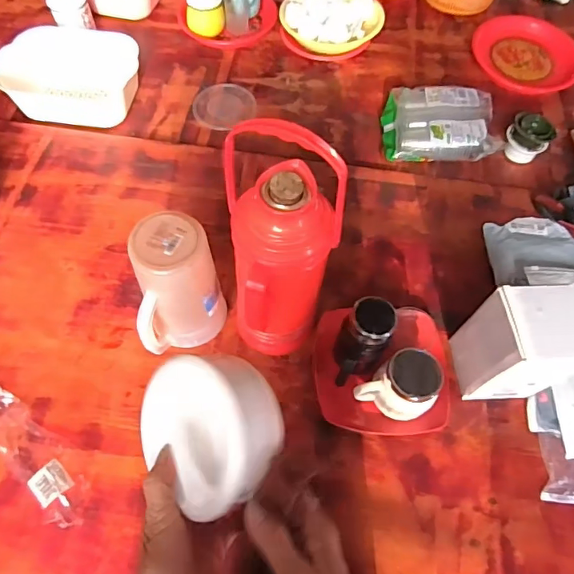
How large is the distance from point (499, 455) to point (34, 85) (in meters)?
1.162

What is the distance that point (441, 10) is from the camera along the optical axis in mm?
1294

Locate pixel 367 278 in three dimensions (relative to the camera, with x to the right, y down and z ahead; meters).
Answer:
(0.145, -0.016, 0.854)

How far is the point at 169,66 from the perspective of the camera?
1161 millimetres

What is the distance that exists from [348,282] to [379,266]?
73 mm

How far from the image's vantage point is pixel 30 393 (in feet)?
2.453

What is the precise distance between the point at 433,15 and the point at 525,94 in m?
0.350

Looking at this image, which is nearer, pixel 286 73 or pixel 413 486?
pixel 413 486

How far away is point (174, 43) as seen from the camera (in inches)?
46.70

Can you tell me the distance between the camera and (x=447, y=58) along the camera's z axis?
117.8 cm

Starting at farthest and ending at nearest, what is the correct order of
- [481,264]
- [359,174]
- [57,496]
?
1. [359,174]
2. [481,264]
3. [57,496]

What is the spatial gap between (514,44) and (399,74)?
28.9 centimetres

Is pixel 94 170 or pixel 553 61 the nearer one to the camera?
pixel 94 170

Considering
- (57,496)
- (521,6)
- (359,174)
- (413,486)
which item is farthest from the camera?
(521,6)

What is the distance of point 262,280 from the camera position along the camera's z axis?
0.573 metres

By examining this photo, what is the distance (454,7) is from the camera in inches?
50.18

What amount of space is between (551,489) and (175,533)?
0.604 m

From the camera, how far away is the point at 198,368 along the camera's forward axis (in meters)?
0.355

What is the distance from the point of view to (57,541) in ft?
2.111

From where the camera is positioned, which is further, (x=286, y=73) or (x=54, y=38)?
(x=286, y=73)

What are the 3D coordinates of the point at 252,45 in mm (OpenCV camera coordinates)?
(-88, -613, 1182)

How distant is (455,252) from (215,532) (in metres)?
0.691

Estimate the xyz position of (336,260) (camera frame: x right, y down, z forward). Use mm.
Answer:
(91, -49, 874)
